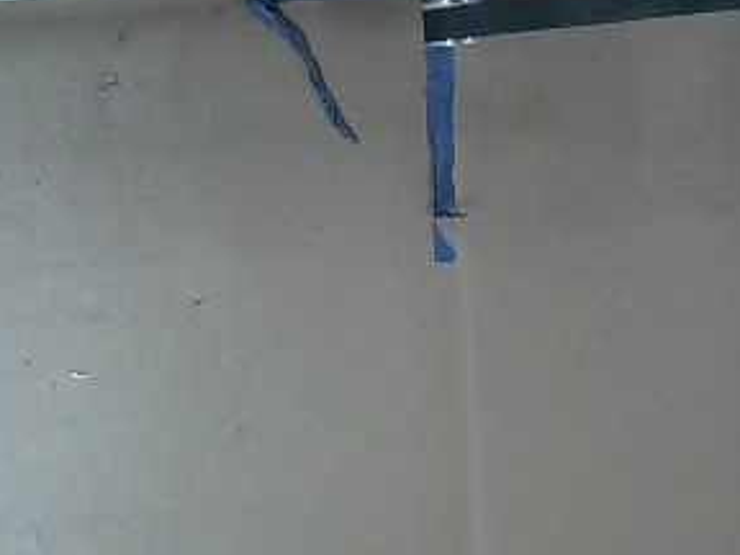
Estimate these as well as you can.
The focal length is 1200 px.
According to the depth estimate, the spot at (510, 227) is 44.0 cm from the camera.
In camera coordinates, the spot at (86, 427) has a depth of 45.1 cm.
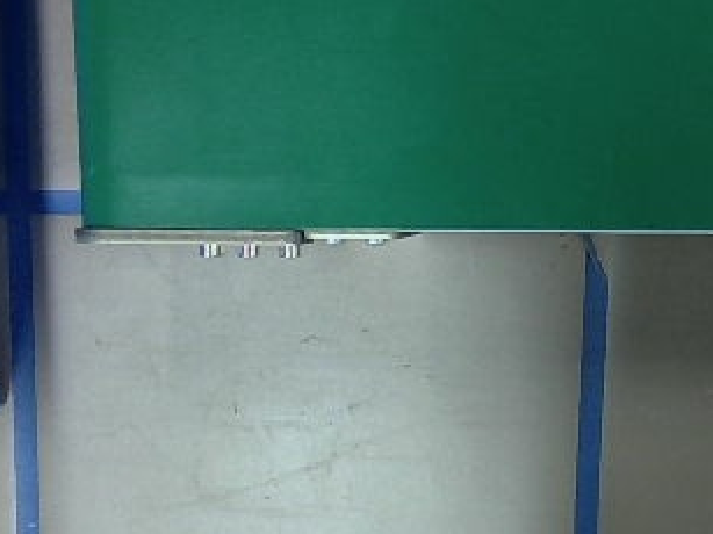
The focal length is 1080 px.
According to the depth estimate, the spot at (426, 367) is 45.2 cm from the camera.
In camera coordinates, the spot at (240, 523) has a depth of 46.8 cm.
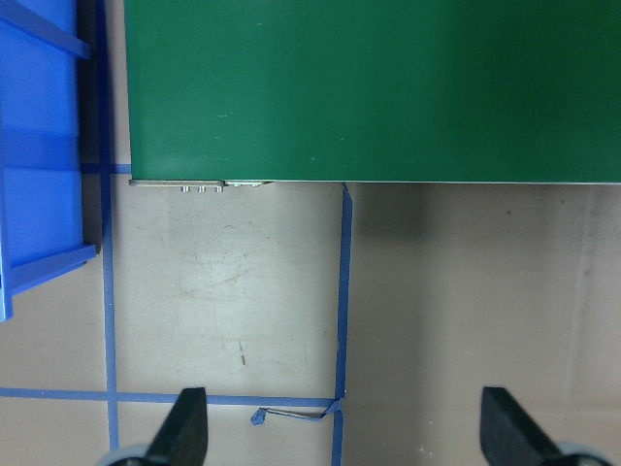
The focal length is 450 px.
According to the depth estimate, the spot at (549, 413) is 47.5 cm from the camera.
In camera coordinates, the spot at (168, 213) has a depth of 44.9 cm.
